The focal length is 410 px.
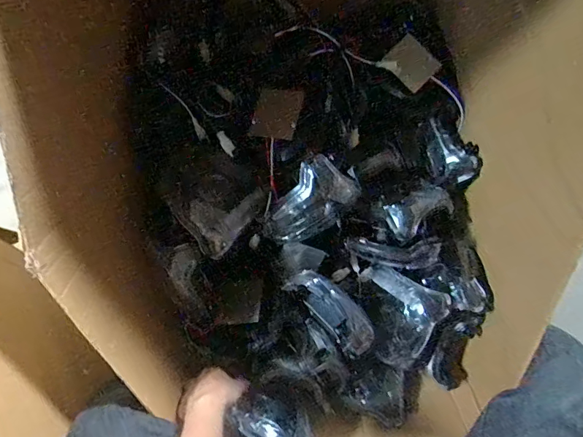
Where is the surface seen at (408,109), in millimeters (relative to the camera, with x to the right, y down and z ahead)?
(174, -163, 618)

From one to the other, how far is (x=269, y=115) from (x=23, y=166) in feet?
1.145

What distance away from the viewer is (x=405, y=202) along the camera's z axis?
20.72 inches

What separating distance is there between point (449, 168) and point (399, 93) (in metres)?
0.133

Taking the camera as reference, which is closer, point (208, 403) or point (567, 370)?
point (208, 403)

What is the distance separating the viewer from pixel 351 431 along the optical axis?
0.597 meters

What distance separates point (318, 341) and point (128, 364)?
239mm

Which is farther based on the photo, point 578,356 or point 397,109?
point 397,109

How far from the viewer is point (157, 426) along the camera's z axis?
454mm

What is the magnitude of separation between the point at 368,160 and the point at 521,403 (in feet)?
1.226

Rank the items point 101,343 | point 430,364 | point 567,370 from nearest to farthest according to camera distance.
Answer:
point 101,343 → point 567,370 → point 430,364

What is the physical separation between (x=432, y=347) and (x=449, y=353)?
0.090 ft

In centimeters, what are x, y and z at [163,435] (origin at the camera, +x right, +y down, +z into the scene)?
(-14.0, 23.7, 45.1)

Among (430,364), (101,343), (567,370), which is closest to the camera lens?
(101,343)

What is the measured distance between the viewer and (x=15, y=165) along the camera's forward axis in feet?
1.004

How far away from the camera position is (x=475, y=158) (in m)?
0.569

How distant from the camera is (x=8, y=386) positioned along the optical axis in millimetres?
398

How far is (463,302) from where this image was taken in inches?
21.17

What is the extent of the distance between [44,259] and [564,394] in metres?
0.565

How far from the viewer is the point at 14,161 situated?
0.304 meters

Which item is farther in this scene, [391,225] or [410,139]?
[410,139]

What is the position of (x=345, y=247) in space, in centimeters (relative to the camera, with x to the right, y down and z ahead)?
(7.7, 4.2, 59.6)

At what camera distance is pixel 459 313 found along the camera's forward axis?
55.2 cm
